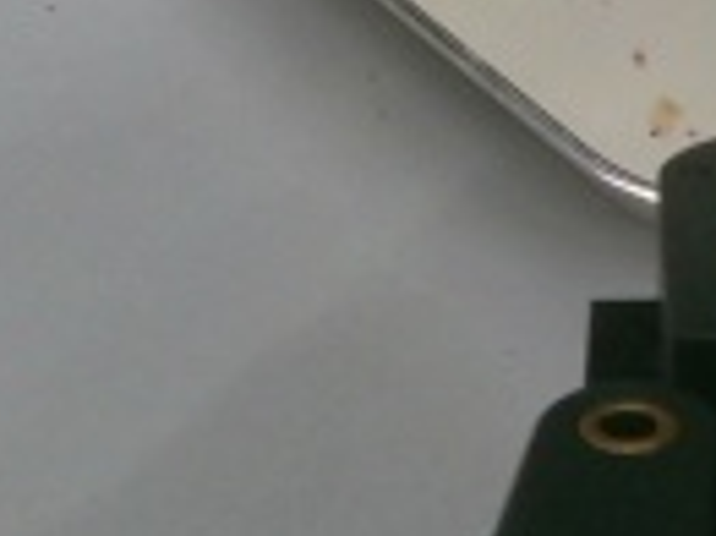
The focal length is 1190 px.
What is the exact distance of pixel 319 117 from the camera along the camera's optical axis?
0.170 metres

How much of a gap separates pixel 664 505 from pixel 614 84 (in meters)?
0.110

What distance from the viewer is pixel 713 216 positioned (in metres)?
0.086

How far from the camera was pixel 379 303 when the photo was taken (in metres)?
0.155

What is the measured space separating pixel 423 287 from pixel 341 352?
0.013m

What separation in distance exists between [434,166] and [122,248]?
41 mm

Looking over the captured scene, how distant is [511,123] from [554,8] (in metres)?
0.020

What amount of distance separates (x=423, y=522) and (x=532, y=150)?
0.052m

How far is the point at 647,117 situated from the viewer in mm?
159

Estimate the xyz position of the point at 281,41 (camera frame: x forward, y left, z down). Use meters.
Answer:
(0.177, 0.010, -0.033)

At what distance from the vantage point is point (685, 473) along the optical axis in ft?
0.209

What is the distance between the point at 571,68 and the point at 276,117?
0.136 feet

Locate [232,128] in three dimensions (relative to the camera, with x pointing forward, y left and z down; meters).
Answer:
(0.171, 0.016, -0.019)

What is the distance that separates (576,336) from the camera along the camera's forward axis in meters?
0.149

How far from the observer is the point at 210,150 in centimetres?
17.0

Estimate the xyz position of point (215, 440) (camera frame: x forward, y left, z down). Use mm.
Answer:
(150, 16, 20)

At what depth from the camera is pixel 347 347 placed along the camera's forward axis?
0.503 feet

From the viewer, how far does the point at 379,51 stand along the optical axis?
0.569 feet
